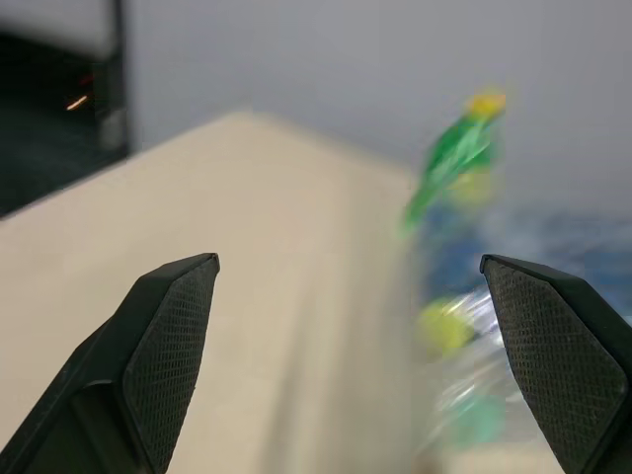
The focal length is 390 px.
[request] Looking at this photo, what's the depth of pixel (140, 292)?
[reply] 7.3 centimeters
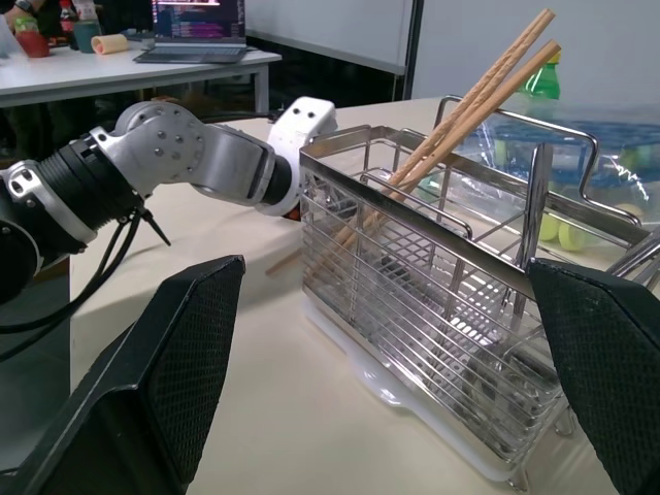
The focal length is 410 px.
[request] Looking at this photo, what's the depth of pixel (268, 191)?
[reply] 34.6 centimeters
